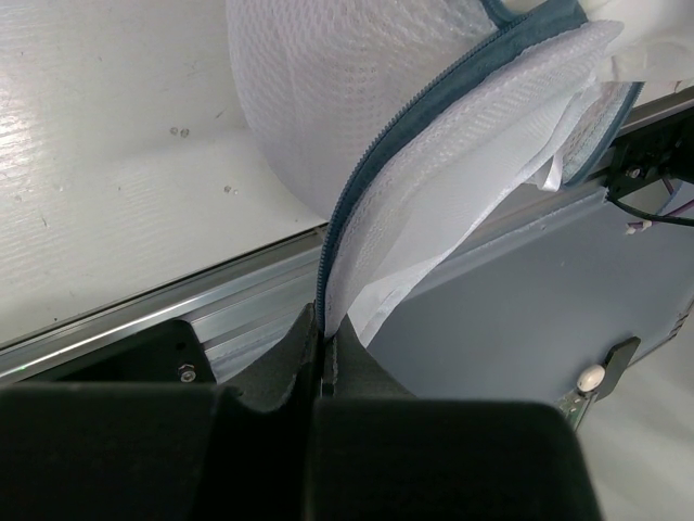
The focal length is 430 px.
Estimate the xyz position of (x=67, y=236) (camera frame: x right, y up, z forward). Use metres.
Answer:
(-0.142, 0.014, 0.214)

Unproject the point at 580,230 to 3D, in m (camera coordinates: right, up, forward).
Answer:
(0.251, 0.035, 0.449)

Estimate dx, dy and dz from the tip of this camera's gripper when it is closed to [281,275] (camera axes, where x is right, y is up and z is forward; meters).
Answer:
(-0.038, 0.010, 0.142)

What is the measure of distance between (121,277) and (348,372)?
200 mm

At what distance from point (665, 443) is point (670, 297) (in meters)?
0.549

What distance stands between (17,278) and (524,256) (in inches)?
15.96

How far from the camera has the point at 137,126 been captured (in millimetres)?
203

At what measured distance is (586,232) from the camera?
457mm

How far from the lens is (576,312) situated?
22.13 inches

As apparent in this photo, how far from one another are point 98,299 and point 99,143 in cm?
9.1

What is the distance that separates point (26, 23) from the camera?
0.542 ft

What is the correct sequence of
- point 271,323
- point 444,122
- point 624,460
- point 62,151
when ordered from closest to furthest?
point 444,122
point 62,151
point 271,323
point 624,460

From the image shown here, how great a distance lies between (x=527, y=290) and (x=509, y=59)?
15.32 inches

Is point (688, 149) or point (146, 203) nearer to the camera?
point (146, 203)

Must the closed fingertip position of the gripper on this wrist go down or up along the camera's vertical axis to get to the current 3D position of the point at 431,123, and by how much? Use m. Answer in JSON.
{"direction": "up", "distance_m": 0.055}

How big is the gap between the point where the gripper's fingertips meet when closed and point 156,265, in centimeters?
14.3

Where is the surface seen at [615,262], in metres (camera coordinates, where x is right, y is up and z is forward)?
(0.344, 0.001, 0.536)

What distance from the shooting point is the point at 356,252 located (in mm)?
121

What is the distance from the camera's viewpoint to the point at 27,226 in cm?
20.3

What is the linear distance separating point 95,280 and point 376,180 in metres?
0.192

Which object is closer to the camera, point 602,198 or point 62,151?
point 62,151

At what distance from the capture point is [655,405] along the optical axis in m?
1.027

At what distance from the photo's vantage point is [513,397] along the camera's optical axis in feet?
2.043

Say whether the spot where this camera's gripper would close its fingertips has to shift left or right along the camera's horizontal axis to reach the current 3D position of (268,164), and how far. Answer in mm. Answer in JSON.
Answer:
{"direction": "left", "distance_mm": 39}

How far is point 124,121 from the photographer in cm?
19.9

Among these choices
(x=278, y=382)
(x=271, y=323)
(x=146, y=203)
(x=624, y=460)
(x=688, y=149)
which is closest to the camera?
(x=278, y=382)
